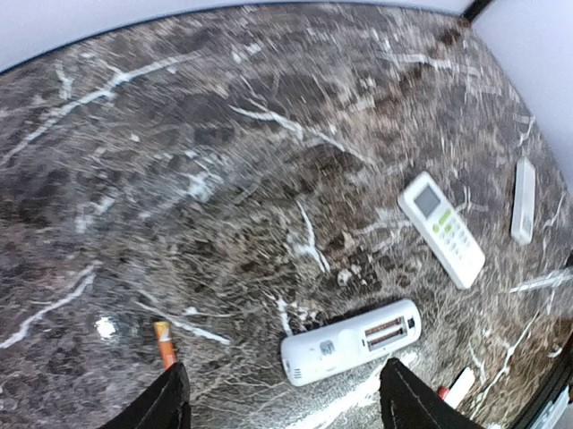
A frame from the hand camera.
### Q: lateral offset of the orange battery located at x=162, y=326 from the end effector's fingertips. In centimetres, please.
left 9.8cm

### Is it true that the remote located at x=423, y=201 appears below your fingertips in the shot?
no

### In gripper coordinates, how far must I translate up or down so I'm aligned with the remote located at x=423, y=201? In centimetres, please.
down 2.6cm

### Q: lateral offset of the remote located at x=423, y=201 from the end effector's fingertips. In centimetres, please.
right 15.6cm

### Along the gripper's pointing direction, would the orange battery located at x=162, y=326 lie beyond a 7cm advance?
yes

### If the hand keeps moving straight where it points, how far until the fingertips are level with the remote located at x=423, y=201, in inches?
roughly 9.2in

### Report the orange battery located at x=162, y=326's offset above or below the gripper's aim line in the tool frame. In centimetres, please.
down 8.8cm

